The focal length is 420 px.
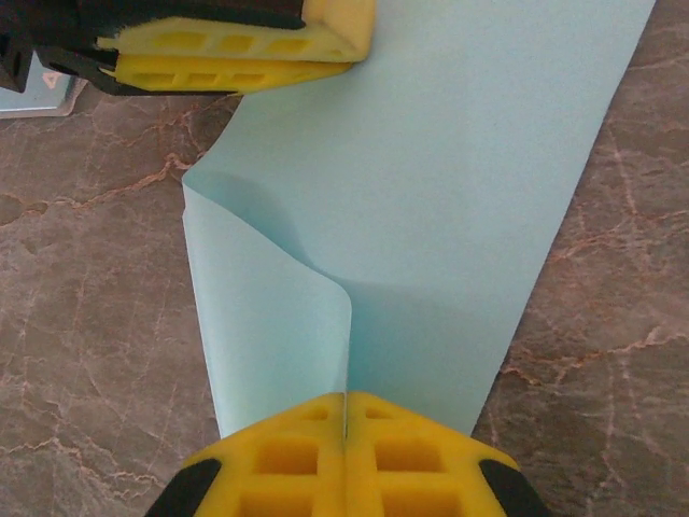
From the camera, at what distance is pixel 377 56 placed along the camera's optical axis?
115 mm

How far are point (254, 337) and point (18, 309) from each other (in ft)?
0.308

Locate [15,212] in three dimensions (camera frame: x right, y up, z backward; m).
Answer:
(-0.123, 0.016, -0.154)

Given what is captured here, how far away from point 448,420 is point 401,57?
0.091 m

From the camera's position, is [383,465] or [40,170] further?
[40,170]

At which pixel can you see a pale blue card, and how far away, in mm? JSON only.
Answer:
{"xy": [38, 92], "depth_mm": 159}

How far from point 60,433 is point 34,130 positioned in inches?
4.49

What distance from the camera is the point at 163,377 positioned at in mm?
116

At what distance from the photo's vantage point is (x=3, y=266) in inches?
5.86

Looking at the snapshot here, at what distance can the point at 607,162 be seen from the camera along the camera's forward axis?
0.299 feet

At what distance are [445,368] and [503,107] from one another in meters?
0.062

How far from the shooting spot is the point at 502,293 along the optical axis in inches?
3.60

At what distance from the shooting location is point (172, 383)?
4.50 inches

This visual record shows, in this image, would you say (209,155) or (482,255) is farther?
(209,155)

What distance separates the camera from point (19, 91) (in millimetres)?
110

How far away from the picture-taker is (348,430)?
73mm

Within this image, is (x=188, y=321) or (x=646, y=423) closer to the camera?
(x=646, y=423)

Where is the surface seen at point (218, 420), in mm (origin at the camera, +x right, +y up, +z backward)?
(-33, -42, -107)
